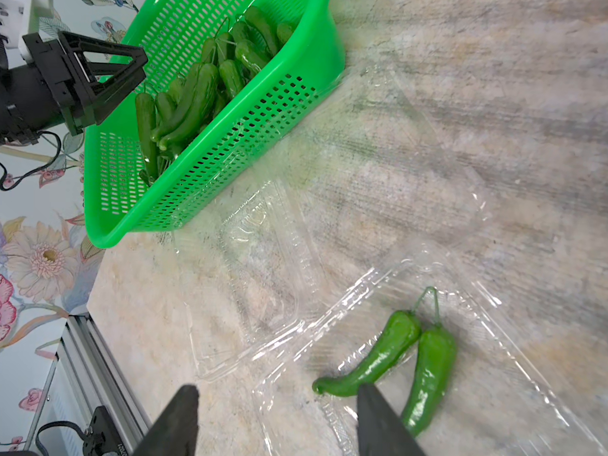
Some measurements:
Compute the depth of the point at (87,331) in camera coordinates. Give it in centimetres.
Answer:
I'd say 56.3 cm.
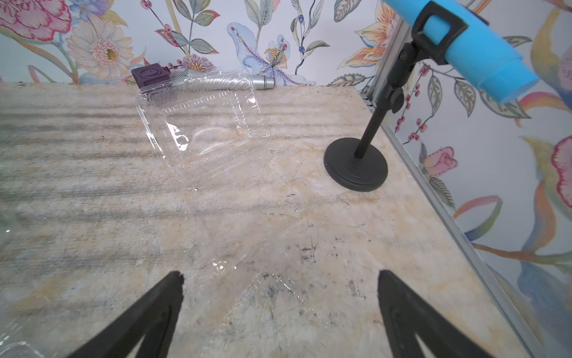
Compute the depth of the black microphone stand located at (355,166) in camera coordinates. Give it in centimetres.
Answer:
I'd say 35.6 cm.
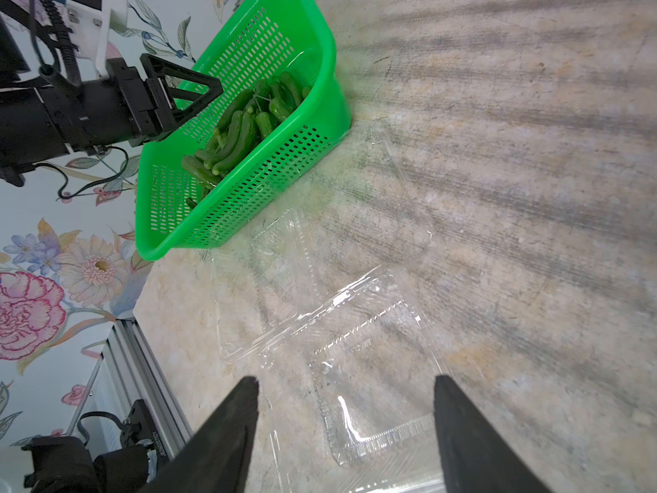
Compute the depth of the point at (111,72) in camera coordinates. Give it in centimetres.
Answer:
I'd say 26.3 cm.
